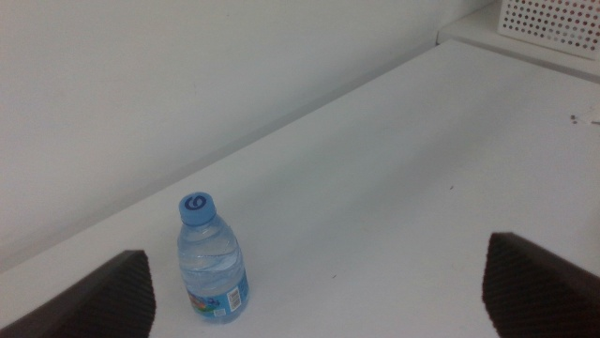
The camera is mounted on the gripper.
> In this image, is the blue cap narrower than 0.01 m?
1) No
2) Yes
1) No
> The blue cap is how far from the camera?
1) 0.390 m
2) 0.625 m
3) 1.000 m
1) 0.390 m
